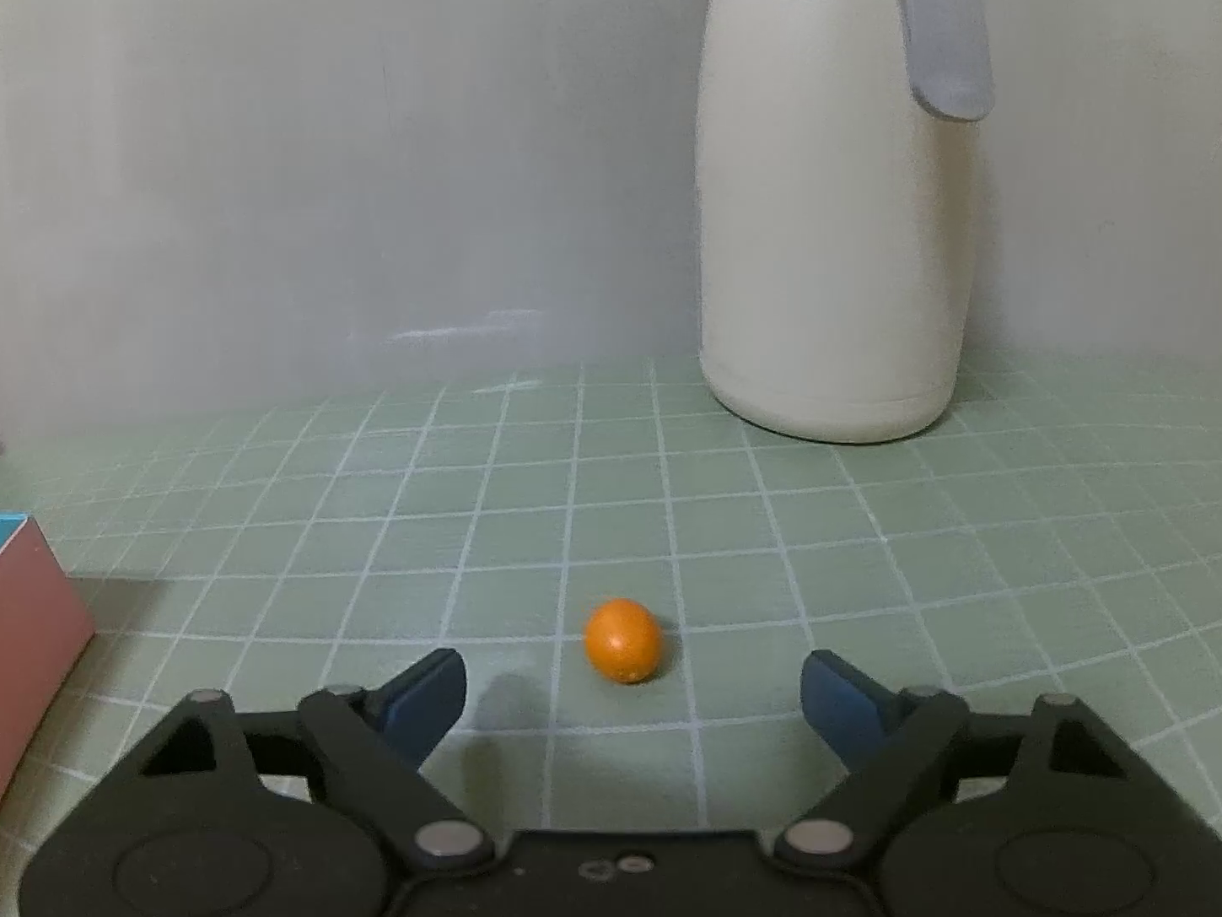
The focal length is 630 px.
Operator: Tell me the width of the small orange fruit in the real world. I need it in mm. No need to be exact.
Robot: 20
